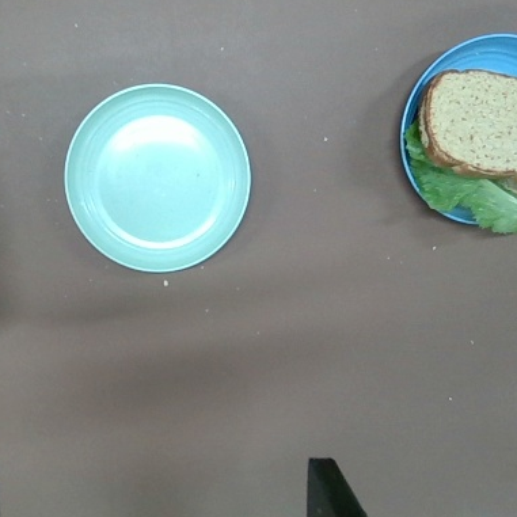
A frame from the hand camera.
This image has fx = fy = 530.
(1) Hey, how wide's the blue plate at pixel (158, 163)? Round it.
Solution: approximately 0.20 metres
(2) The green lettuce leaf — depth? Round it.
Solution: approximately 0.54 metres
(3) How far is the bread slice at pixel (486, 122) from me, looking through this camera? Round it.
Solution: approximately 0.53 metres
